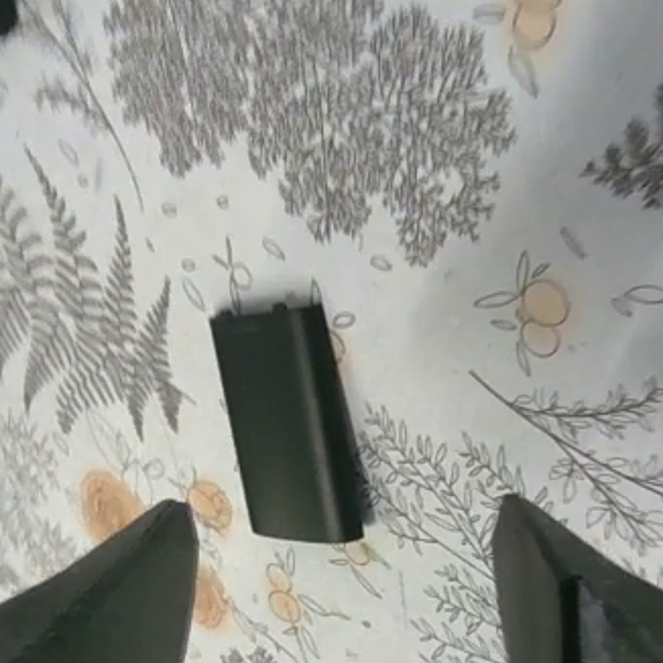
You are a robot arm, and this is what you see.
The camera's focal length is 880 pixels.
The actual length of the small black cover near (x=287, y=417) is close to 6 centimetres.
